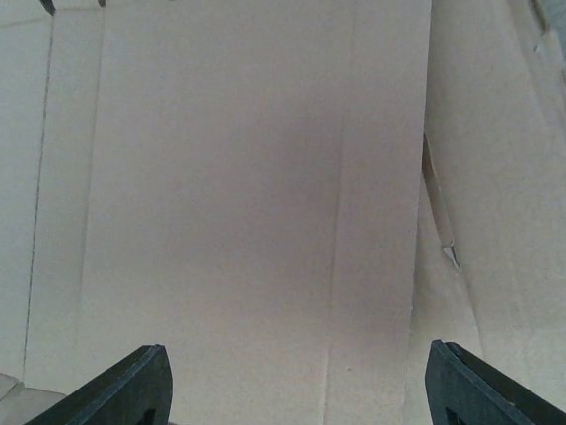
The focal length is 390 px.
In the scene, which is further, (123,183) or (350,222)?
(123,183)

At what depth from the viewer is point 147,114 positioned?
19.1 centimetres

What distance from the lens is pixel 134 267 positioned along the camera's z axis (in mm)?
186

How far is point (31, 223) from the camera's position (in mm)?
217

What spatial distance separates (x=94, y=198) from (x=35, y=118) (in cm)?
6.9

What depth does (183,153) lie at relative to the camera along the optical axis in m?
0.18

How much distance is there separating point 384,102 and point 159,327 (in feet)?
0.45

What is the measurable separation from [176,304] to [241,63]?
110mm

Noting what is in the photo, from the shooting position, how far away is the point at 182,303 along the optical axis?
17.3 cm

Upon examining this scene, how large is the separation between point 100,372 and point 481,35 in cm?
21.9

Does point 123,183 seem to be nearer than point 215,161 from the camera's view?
No

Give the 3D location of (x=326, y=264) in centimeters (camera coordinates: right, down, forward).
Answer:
(1.7, 2.0, 14.7)

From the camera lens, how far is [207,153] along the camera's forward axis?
174 millimetres

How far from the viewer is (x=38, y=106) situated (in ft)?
0.73

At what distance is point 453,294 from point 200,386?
11.2 centimetres

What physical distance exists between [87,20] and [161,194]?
11.2 cm

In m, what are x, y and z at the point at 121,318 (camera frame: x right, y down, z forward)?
(-0.078, 0.051, 0.186)

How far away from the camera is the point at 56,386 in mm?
200

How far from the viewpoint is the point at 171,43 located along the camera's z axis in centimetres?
18.9

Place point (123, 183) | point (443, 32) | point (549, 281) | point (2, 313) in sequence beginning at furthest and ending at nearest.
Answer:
point (2, 313) → point (123, 183) → point (443, 32) → point (549, 281)

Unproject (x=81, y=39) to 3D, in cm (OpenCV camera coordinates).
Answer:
(-10.9, -9.4, 21.5)

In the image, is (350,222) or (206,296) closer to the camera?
(350,222)

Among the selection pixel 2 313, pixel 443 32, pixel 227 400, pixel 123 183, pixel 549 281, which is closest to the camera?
pixel 549 281
